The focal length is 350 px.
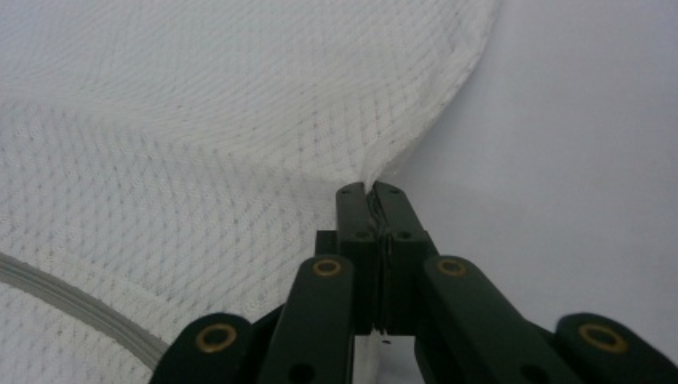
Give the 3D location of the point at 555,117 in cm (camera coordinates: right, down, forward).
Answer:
(9.0, -3.1, 14.2)

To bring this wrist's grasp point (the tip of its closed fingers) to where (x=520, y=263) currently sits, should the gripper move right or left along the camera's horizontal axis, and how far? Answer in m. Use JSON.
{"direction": "right", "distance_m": 0.057}

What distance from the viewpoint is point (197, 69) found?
19.3cm

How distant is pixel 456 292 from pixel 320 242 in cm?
3.8

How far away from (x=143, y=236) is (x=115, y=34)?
0.133 meters

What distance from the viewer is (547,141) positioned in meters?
0.139

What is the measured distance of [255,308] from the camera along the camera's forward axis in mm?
119

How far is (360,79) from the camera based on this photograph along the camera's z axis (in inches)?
6.66

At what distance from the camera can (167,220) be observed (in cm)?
15.8

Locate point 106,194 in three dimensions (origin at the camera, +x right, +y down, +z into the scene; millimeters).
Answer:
(-114, 1, 170)

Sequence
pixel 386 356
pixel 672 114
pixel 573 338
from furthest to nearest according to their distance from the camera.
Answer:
pixel 672 114
pixel 386 356
pixel 573 338

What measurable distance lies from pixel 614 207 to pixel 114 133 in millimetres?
228

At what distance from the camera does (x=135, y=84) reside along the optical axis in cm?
19.9

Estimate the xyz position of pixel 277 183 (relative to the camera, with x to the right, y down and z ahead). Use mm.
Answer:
(-25, -4, 145)

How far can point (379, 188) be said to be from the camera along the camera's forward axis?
0.366ft

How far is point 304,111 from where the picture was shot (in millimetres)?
167

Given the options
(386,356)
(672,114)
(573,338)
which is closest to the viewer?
(573,338)

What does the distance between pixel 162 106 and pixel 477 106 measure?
16.2 centimetres

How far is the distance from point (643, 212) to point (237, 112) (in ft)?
0.587

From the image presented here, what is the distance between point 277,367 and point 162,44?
0.685 feet

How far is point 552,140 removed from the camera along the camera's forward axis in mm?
139

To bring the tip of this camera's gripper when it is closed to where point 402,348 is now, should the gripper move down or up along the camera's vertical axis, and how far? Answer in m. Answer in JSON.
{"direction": "down", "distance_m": 0.037}

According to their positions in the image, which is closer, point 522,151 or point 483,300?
point 483,300

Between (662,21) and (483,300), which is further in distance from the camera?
(662,21)

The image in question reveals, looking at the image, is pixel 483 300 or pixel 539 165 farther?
pixel 539 165

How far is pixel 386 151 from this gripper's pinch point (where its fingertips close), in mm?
37

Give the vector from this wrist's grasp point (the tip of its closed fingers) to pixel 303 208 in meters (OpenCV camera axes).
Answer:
(-0.023, -0.002, 0.026)
